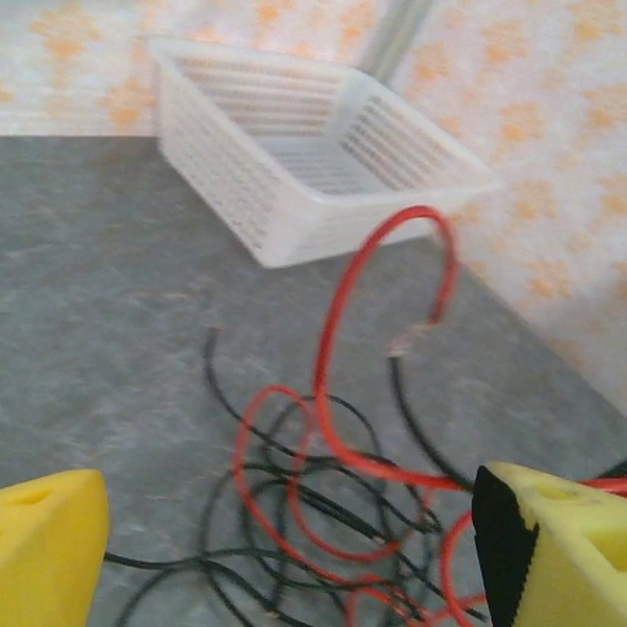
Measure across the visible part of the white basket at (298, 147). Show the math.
Real size ≈ 31.9 cm
Edges: (162, 142), (475, 193)
Apparent size = √((475 - 162)² + (193 - 142)²) = 317 px
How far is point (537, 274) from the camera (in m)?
0.67
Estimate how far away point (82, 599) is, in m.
0.09
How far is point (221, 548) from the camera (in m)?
0.29
